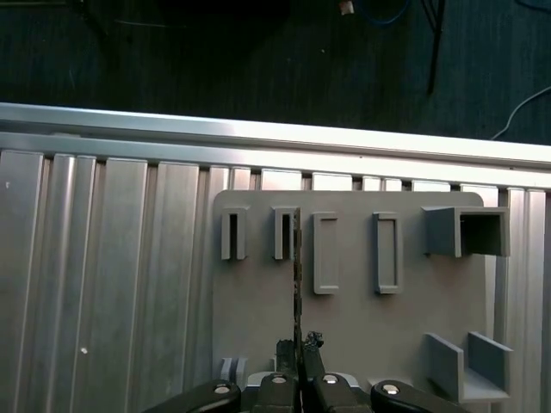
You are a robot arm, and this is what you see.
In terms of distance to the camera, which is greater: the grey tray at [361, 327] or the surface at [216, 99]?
the surface at [216, 99]

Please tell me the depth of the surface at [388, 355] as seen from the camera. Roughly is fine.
26 cm

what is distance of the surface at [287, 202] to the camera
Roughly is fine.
26 cm

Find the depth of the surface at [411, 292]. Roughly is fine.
26 cm

